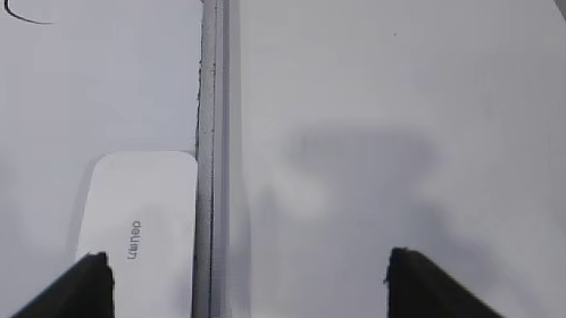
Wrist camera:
Operator: from the fingertips, is the white glossy eraser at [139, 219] under 40 cm away
(yes/no)
Robot: Yes
